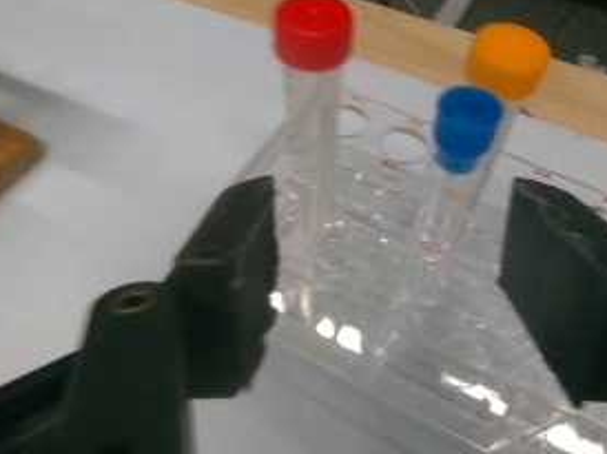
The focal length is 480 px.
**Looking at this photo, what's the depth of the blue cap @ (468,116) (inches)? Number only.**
4.6

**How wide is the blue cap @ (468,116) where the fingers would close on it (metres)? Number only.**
0.014

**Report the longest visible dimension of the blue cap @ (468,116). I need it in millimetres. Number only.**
22

